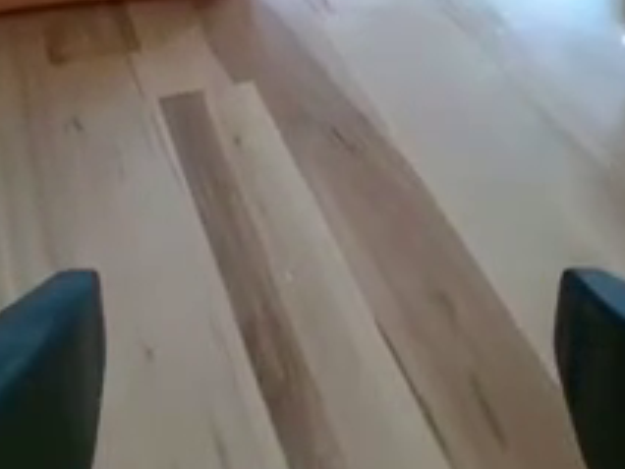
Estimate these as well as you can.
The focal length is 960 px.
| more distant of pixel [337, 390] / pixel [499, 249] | Pixel [499, 249] |
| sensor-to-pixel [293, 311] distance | 13 in |
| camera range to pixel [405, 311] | 13 in |
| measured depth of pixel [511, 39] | 18 in |
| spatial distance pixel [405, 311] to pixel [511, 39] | 7 in |
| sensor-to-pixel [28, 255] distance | 13 in |
